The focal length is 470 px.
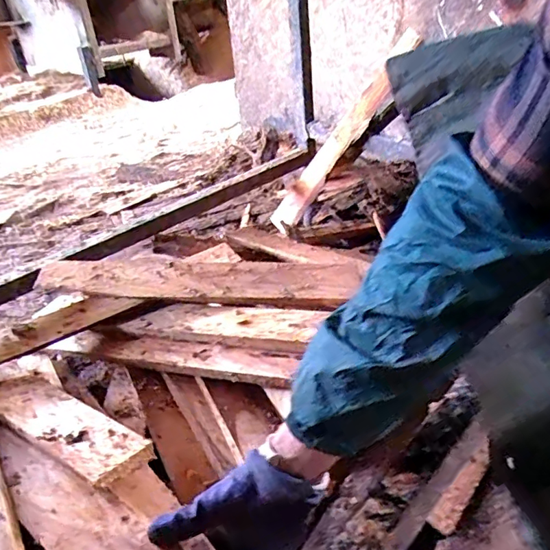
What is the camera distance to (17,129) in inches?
81.09

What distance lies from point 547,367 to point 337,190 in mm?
868

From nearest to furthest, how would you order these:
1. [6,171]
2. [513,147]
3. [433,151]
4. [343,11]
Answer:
[513,147] < [433,151] < [343,11] < [6,171]

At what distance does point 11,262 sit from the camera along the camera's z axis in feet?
3.843

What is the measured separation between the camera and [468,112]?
41.1 centimetres

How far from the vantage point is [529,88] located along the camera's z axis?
0.867 ft

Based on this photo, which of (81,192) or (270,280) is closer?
(270,280)

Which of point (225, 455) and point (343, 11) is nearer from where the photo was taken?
point (225, 455)

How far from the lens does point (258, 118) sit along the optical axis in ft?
5.257

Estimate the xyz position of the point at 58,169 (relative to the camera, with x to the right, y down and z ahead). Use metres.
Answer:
(-0.775, -0.380, 1.698)

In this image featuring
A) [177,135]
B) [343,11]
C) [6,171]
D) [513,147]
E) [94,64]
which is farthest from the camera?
[94,64]

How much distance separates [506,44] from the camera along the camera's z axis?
0.379 metres

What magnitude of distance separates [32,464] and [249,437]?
24.7 cm

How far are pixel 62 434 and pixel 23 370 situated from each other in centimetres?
22.4

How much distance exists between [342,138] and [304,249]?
0.281 metres

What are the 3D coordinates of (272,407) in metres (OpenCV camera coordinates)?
(-0.003, 0.179, 0.641)

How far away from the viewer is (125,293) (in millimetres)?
719

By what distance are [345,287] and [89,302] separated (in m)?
0.389

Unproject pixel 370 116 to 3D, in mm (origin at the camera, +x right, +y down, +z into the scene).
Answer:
(194, -320, 959)

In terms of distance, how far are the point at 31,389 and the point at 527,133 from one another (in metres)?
0.640

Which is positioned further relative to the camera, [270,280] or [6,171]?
[6,171]

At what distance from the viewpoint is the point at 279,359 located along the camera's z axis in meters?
0.623

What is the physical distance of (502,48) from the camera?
381 millimetres
